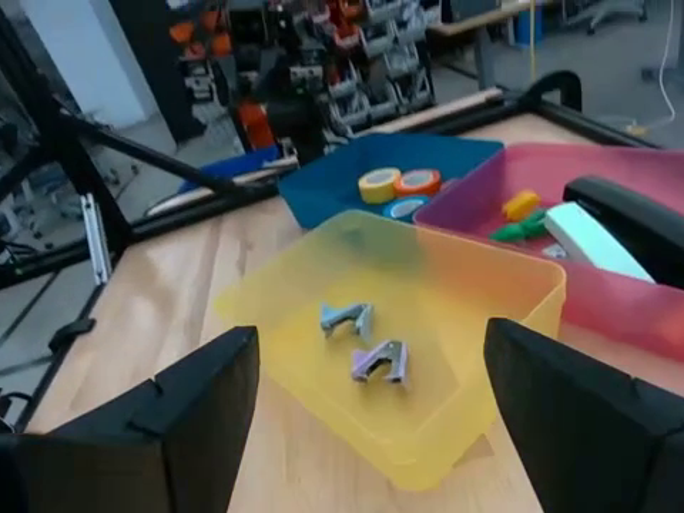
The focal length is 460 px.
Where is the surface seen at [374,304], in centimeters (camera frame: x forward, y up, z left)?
(46.6, -4.8, -3.2)

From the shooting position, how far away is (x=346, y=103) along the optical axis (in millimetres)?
2309

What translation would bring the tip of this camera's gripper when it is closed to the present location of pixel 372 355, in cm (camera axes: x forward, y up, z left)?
(26.4, -6.0, -1.7)

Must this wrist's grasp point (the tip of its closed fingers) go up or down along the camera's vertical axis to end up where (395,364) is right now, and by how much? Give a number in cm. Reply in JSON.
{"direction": "down", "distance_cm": 6.5}

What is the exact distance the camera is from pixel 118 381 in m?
0.476

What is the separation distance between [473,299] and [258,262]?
0.977 feet

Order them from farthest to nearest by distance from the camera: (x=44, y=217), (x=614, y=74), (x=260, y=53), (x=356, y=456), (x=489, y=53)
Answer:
(x=44, y=217) > (x=614, y=74) > (x=489, y=53) > (x=260, y=53) > (x=356, y=456)

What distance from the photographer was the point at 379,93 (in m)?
2.292

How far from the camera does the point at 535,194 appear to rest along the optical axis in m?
0.508

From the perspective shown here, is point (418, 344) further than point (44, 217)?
No

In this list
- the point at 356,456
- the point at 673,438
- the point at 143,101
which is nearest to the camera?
the point at 673,438

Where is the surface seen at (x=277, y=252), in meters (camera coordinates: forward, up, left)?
(0.618, 0.005, 0.087)

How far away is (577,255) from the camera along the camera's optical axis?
0.383 metres

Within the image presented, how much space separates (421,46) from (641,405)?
2404mm

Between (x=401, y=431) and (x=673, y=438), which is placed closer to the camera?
(x=673, y=438)

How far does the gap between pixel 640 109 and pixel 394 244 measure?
2786 millimetres

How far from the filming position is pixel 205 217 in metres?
0.786

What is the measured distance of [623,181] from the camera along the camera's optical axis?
460 millimetres

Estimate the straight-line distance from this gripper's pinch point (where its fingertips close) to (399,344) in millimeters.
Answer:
285

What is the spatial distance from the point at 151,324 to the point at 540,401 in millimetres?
544

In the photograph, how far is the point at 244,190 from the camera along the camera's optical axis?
0.771m

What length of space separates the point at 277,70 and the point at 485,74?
2272 millimetres

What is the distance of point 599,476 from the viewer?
0.069 meters

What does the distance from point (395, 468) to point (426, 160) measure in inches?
18.03

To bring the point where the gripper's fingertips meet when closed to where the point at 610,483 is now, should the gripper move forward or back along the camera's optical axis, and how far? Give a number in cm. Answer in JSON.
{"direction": "back", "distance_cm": 4.2}

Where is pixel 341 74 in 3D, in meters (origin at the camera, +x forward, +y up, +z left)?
(2.264, 0.887, 0.005)

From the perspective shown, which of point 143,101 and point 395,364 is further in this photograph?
point 143,101
